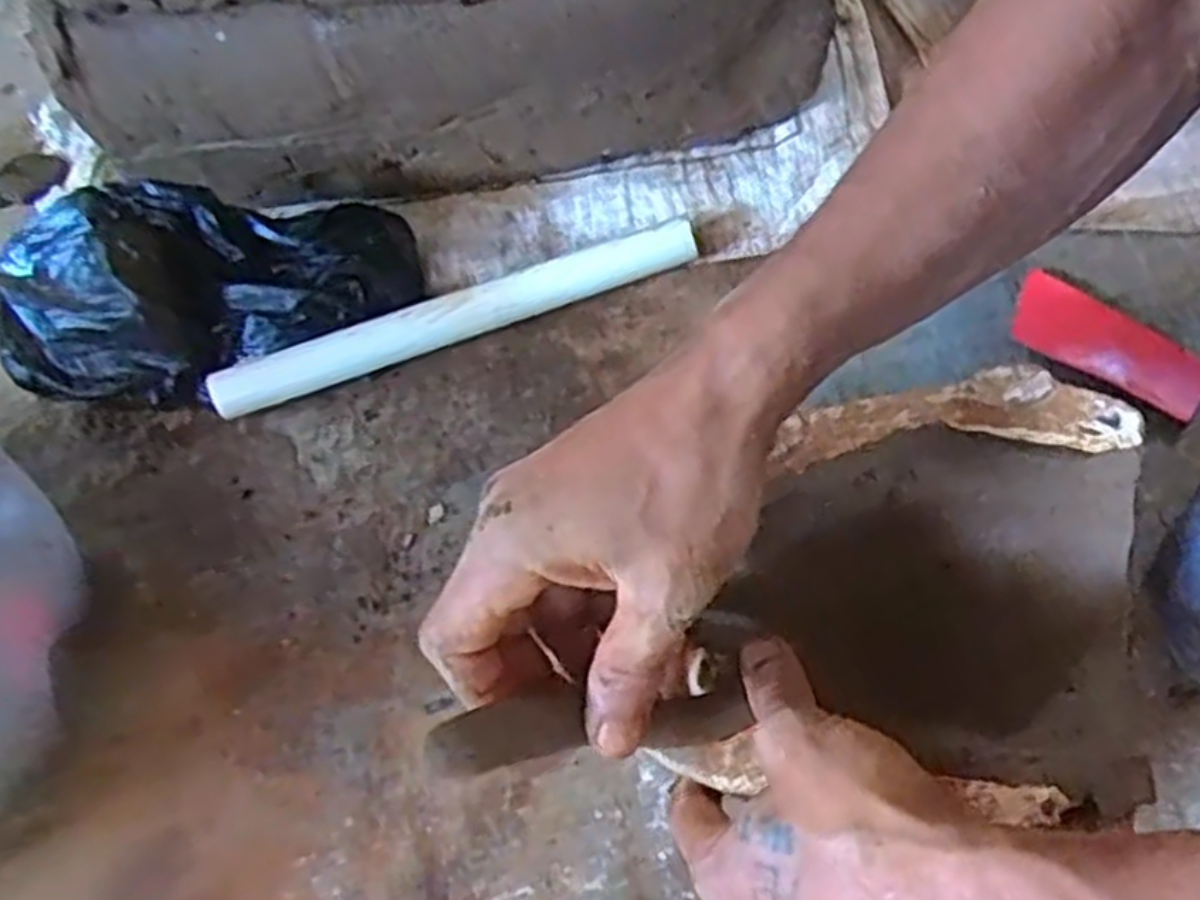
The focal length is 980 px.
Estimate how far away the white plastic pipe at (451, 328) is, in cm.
54.1
